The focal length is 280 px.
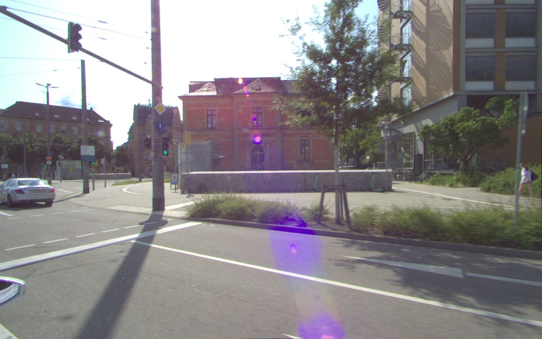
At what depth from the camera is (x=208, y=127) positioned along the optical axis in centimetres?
3721

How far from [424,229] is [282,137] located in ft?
101

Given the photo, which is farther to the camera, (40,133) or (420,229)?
(40,133)

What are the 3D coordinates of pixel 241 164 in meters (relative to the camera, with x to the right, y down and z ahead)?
(-3.83, -1.25, 35.95)

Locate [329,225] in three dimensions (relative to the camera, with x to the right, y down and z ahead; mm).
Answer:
(1689, 1405, 8070)

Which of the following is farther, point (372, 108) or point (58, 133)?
point (58, 133)

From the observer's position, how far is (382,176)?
17.6m

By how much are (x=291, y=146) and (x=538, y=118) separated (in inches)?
922

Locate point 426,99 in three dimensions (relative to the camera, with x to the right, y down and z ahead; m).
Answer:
(3.55, -1.65, 6.32)

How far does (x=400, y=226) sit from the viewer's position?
6.60 meters

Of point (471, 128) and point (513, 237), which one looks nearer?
point (513, 237)

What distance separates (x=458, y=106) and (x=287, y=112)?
901 inches

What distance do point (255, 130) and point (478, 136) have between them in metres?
23.4

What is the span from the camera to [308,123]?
8.65 metres

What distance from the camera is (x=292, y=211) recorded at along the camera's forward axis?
9018mm

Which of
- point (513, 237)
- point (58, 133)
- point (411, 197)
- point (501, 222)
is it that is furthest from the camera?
point (58, 133)

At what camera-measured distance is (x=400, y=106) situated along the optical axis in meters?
6.82

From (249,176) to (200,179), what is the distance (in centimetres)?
358

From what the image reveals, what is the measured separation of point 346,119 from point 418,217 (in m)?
2.85

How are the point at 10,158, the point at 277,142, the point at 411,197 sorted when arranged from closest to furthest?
the point at 411,197 → the point at 277,142 → the point at 10,158

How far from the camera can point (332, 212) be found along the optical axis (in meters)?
10.1

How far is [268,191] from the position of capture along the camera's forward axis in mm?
18669

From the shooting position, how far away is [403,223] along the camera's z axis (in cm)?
653
